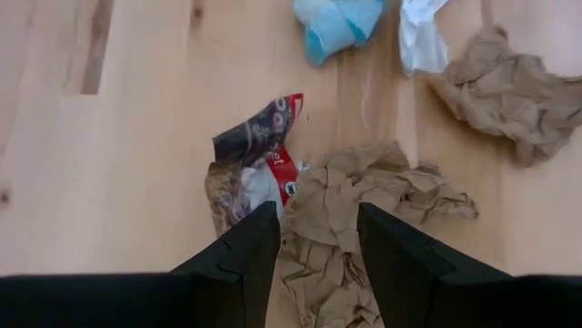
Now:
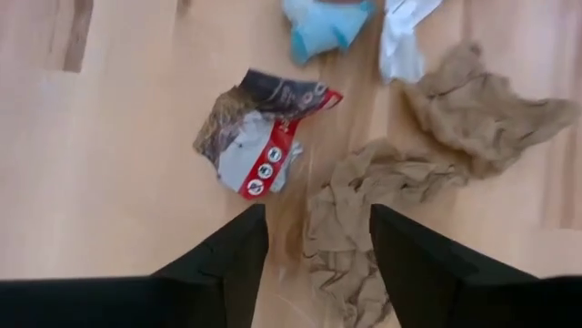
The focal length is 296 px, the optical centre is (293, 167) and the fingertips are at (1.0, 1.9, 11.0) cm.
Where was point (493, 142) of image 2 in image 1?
[536, 125]
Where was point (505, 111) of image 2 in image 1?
[543, 92]
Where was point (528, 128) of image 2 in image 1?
[574, 105]
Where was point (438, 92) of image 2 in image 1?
[467, 80]
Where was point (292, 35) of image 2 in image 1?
[306, 36]
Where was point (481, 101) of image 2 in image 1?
[514, 84]
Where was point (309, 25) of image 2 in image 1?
[323, 24]
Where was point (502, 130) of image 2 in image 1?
[544, 111]
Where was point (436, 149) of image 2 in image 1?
[472, 140]
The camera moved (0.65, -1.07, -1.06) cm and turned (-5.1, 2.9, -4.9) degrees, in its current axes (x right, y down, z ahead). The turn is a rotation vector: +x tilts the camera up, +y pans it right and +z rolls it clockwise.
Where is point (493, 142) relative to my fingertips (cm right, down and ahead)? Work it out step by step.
In image 1: (536, 125)
Lens distortion: small
With the camera's turn undone = (536, 125) rotated by (5.1, -2.9, 4.9) degrees = (519, 120)
Disparity in x = 519 - 493 = 26 px
Pixels from centre = 519 - 293 = 226 px
Depth = (focal length · move right - pixels from centre · move ahead) / disparity = (296 · 0.65 - 226 · (-1.06)) / 26 = (192.4 - (-239.56)) / 26 = 431.96 / 26 = 16.6 cm
Right of the camera ≈ 11.4 cm
Down from the camera ≈ -1.4 cm
Offset = (right, down, depth) - fingertips = (11.4, -1.4, 16.6) - (1.0, 1.9, 11.0) = (10.4, -3.3, 5.6) cm
Would closing now pinch that exact spot? no
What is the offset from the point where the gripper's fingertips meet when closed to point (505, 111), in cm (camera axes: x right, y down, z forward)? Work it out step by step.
In image 1: (543, 92)
Lens distortion: small
With the camera's turn undone = (543, 92) rotated by (5.1, -2.9, 4.9) degrees = (530, 88)
Disparity in x = 530 - 505 = 25 px
Pixels from centre = 530 - 293 = 237 px
Depth = (focal length · move right - pixels from centre · move ahead) / disparity = (296 · 0.65 - 237 · (-1.06)) / 25 = (192.4 - (-251.22)) / 25 = 443.62 / 25 = 17.7 cm
Right of the camera ≈ 12.9 cm
Down from the camera ≈ -3.4 cm
Offset = (right, down, depth) - fingertips = (12.9, -3.4, 17.7) - (1.0, 1.9, 11.0) = (11.9, -5.3, 6.7) cm
Would closing now pinch that exact spot? no
